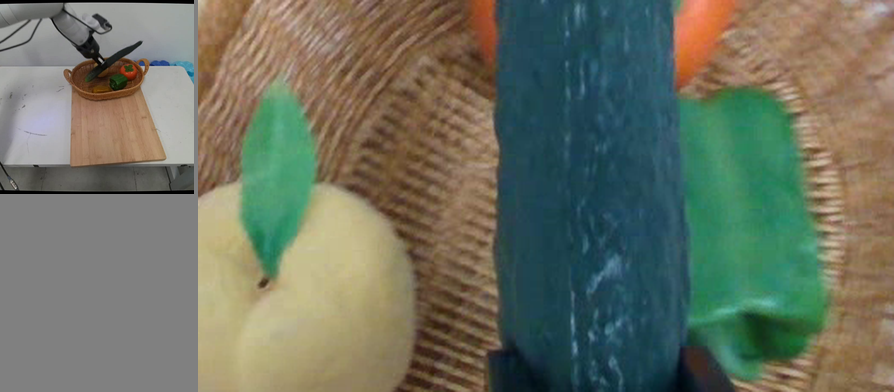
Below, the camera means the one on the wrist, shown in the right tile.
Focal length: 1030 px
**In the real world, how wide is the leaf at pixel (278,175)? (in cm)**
2.0

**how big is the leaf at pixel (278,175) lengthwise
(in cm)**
5.4

